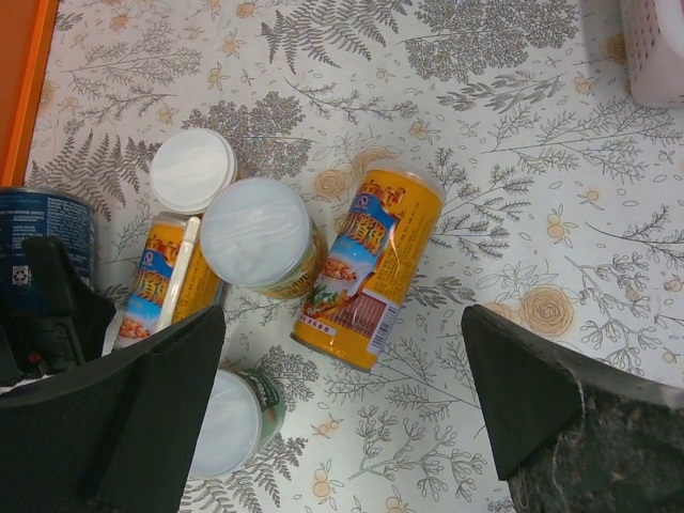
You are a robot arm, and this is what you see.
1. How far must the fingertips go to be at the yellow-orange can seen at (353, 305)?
About 12.9 cm.
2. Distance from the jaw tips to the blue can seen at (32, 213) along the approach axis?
About 13.7 cm along the axis.
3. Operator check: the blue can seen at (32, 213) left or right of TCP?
Hmm, left.
